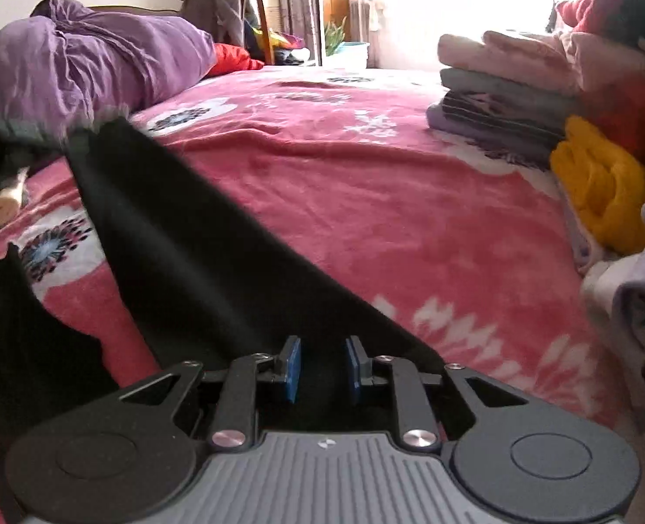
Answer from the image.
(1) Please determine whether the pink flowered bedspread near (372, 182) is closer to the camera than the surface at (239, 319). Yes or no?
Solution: no
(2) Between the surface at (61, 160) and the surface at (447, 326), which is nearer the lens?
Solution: surface at (447, 326)
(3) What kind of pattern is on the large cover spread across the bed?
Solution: Flowers and leaves
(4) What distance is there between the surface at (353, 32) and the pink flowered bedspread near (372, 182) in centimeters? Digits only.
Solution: 326.3
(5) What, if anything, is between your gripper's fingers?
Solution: A piece of black fabric is between the fingers.
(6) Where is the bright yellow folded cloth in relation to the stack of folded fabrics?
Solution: It is next to the stack of folded fabrics, on the right side of the view.
